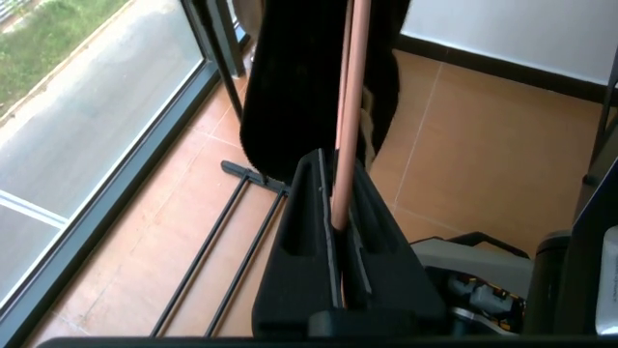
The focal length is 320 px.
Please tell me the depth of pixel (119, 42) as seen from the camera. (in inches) around 41.9 in
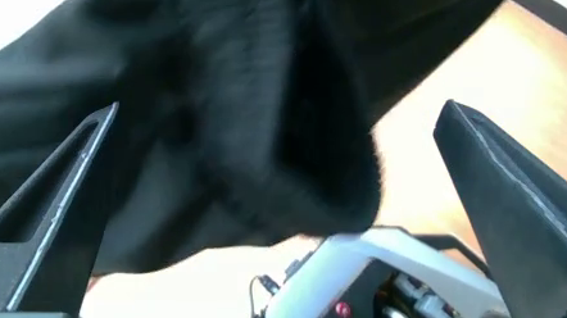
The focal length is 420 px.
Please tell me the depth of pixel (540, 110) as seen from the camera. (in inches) around 54.4 in
